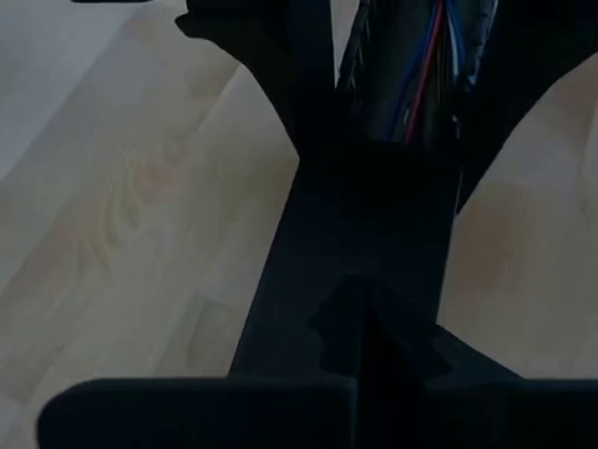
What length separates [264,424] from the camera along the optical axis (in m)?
0.036

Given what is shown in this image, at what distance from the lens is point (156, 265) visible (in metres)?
0.178

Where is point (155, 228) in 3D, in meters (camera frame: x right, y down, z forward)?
(-0.064, 0.002, 0.184)

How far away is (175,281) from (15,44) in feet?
0.582

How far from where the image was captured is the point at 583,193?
15.3 cm

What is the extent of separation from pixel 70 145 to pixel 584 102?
0.239m

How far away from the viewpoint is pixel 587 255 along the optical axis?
0.480ft

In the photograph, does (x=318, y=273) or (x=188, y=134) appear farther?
(x=188, y=134)

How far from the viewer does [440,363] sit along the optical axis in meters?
0.061

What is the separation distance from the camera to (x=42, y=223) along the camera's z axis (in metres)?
0.194

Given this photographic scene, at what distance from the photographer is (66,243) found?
18.9cm

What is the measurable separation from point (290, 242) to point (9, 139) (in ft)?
0.576

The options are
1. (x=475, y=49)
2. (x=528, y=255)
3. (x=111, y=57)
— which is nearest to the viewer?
(x=475, y=49)

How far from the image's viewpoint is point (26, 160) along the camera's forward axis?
8.18 inches

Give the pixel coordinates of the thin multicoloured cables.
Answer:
[420,75]

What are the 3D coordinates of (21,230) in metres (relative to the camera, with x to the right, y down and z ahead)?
(-0.129, 0.003, 0.195)

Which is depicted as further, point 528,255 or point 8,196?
point 8,196

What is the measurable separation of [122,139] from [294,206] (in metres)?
0.115
